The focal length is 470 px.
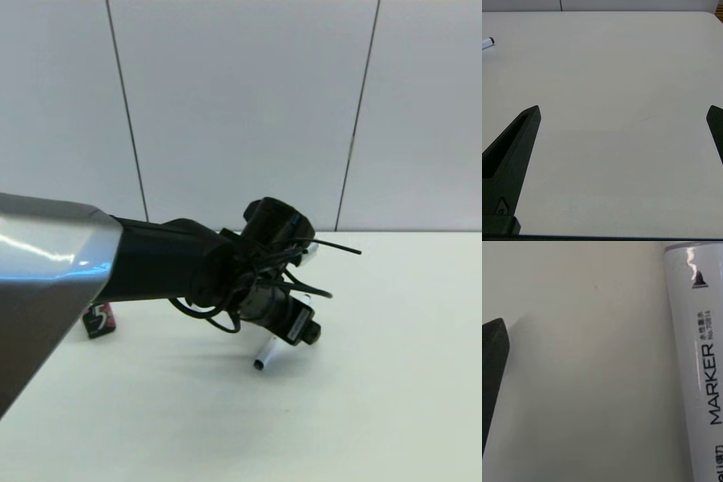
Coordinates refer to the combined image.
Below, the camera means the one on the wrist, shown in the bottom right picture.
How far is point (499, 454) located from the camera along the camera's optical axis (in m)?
0.141

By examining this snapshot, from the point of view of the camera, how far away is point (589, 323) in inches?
5.34

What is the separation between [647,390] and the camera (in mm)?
134

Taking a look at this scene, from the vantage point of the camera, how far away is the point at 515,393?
0.140 m

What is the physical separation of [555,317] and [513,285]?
0.050 ft

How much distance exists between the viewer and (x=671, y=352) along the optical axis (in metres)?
0.132

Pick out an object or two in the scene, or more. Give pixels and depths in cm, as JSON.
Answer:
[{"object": "black marker", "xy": [704, 364], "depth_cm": 11.7}]

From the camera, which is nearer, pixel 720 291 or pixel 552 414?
pixel 720 291

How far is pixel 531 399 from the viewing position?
13.9 centimetres

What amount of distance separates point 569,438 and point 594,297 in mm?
41

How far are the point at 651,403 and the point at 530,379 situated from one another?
0.035m

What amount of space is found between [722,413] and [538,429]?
0.176ft

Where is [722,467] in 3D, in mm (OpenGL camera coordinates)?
(31, -27, -118)

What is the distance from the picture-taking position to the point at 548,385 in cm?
13.8

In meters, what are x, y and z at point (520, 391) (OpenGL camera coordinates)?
(-0.023, -0.009, -0.139)

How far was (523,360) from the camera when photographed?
139 millimetres
